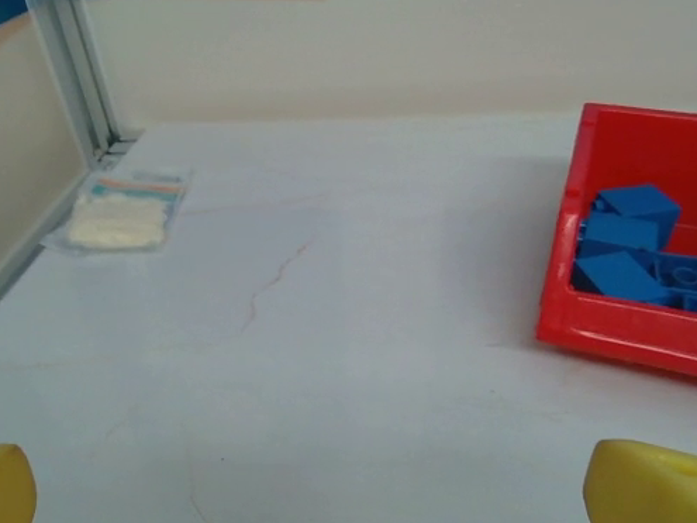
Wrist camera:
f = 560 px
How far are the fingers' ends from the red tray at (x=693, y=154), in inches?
About 14.6 in.

